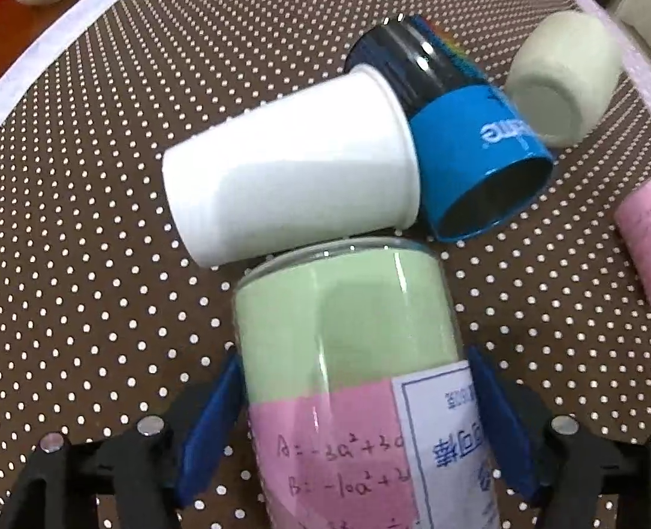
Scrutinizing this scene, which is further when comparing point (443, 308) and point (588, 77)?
point (588, 77)

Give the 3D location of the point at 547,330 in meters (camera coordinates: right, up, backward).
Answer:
(0.108, -0.033, -0.156)

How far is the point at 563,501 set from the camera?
4.7 cm

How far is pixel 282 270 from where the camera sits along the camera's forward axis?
94 mm

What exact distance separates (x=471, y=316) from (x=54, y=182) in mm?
248

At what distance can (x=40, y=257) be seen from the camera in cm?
15.9

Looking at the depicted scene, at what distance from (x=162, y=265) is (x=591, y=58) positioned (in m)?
0.27

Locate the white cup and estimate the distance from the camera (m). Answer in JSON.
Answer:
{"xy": [293, 167], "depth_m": 0.118}

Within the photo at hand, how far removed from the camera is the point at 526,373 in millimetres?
147

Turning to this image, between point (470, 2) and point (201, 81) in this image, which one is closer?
point (201, 81)

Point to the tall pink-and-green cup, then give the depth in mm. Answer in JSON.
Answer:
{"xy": [353, 395], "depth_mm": 77}

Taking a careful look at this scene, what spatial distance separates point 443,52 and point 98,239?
19.1 centimetres

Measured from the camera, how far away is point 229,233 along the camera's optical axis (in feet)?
0.41

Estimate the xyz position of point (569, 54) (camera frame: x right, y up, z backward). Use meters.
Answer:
(0.141, 0.124, -0.156)

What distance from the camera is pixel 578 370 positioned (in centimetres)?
14.7

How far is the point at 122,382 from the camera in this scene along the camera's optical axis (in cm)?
13.7

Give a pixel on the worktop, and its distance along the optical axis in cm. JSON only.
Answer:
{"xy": [53, 107], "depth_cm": 20.9}

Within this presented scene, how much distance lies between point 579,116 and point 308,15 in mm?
225

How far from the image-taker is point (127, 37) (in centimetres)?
24.6

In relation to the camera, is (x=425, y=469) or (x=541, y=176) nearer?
(x=425, y=469)
